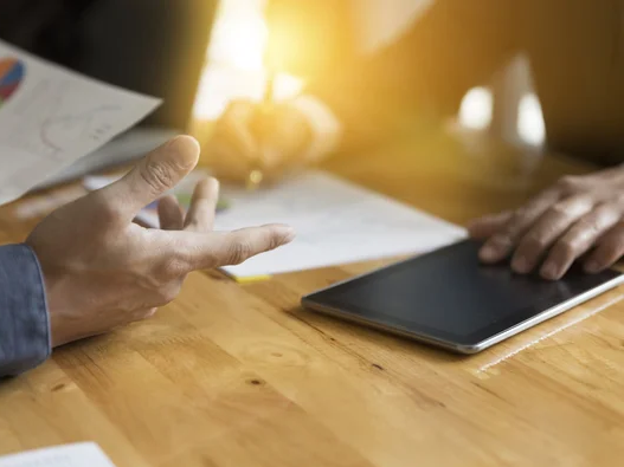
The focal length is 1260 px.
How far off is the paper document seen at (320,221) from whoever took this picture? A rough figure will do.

106 centimeters

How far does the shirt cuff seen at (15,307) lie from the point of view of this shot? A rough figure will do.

76 centimeters

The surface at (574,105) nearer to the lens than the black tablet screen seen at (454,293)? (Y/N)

N

